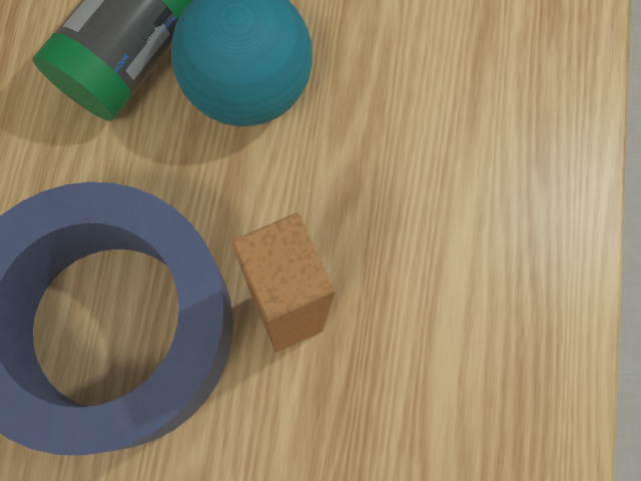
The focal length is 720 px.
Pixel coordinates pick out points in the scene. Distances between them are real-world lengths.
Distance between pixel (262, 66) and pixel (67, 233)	0.11 m
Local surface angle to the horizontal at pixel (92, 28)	2 degrees
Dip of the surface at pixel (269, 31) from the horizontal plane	24 degrees
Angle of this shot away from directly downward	14 degrees
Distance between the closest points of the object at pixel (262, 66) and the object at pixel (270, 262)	0.07 m
